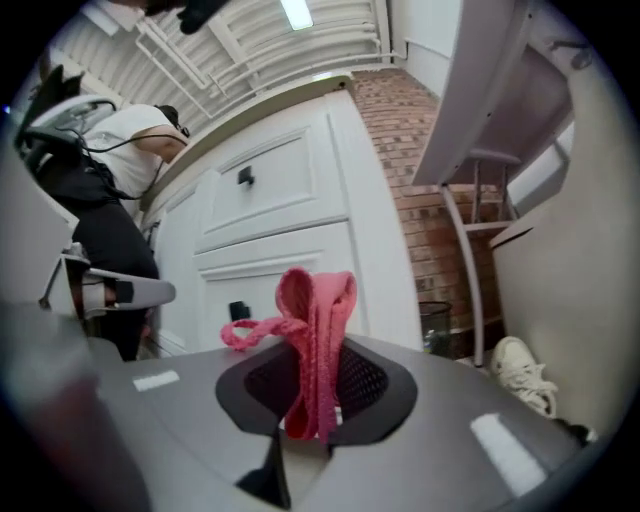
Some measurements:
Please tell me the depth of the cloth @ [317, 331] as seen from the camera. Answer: 8.0 centimeters.
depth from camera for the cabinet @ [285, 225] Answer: 18.5 centimeters.
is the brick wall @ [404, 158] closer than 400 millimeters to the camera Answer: No.
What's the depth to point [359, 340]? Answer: 8.4 centimeters.
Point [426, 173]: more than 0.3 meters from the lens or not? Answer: Yes.
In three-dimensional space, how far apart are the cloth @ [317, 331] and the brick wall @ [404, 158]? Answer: 92.5 centimeters.
